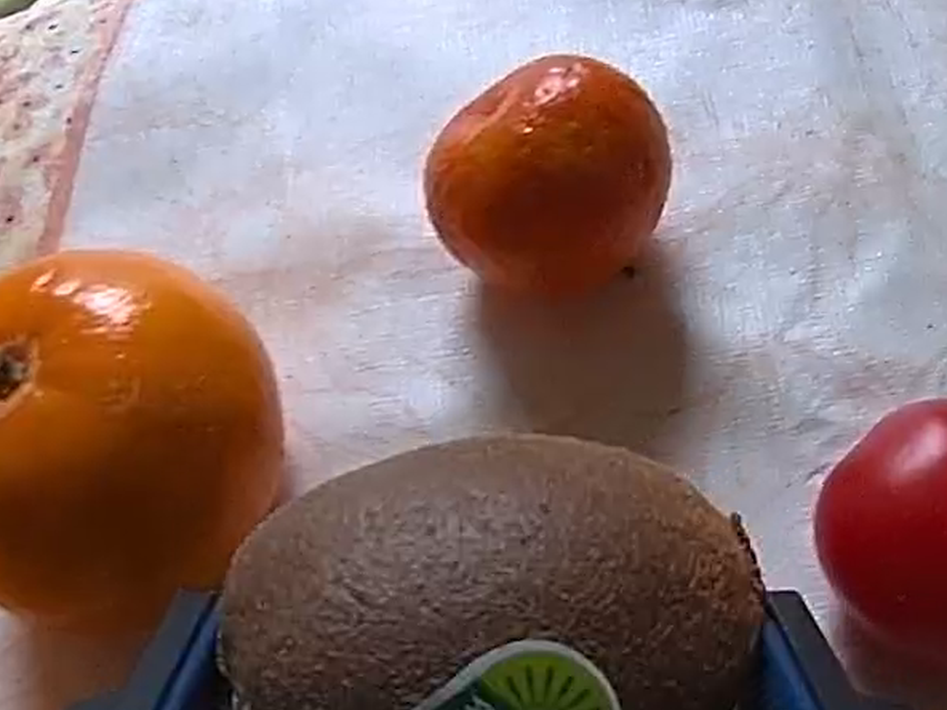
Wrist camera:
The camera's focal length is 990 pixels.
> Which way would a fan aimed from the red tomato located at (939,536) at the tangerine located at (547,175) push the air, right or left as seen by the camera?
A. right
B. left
B
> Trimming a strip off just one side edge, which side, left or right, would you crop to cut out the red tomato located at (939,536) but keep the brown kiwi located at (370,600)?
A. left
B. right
B
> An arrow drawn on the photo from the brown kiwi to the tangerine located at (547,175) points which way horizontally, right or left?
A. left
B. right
B
